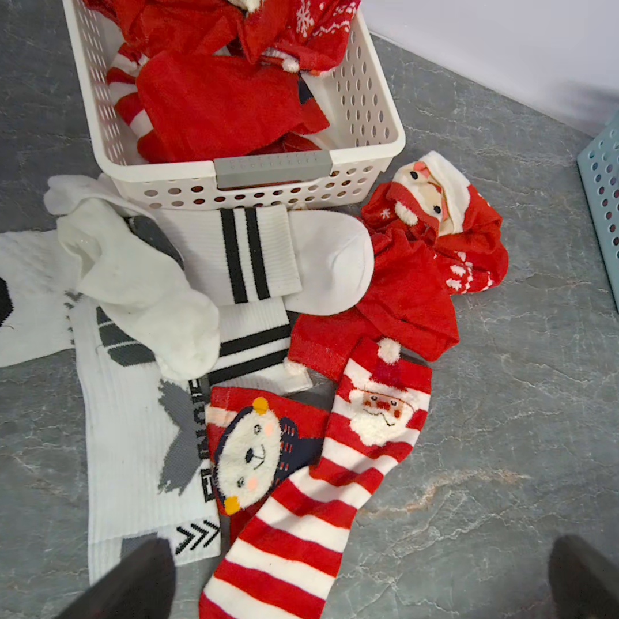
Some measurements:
<question>Could a parallel gripper set to 10cm close around the white sock at (131, 277)? Write 1 for yes and 0 for no.</question>
<answer>1</answer>
<question>The white basket at (196, 191) — depth? (in cm)</question>
<answer>27.4</answer>
